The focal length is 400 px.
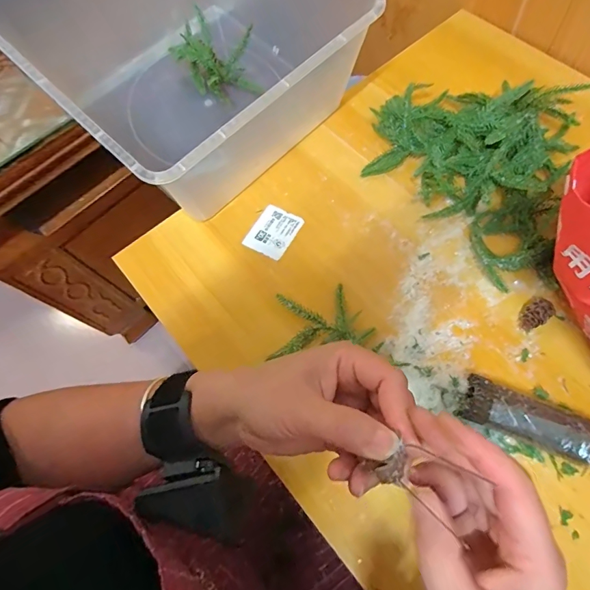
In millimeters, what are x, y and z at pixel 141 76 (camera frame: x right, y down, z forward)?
(-197, -286, 528)

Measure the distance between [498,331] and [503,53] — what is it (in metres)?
0.42

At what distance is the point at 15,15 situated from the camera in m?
0.45

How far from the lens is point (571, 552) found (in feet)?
1.00

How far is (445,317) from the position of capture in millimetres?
385

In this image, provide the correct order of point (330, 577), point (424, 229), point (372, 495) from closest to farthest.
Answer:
point (372, 495), point (330, 577), point (424, 229)

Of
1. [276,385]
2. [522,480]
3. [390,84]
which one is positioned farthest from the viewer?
[390,84]

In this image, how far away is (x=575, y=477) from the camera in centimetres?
32.2

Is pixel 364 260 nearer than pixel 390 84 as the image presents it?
Yes

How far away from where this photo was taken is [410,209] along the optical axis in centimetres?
43.8

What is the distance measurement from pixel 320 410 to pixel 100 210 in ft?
2.01

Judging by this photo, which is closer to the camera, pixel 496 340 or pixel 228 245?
pixel 496 340

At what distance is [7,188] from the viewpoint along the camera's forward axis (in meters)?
0.53

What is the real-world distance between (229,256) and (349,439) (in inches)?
11.86

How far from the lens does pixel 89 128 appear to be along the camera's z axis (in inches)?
13.24

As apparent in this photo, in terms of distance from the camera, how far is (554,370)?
352 mm

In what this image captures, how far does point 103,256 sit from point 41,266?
3.91 inches

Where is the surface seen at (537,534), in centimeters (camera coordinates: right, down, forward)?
(10.5, 10.2, 16.5)

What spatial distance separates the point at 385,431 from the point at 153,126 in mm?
475

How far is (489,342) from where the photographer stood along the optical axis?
1.216 feet

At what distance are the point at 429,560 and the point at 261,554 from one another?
10.39 inches

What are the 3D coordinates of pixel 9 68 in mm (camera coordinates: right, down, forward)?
(-401, -325, 593)
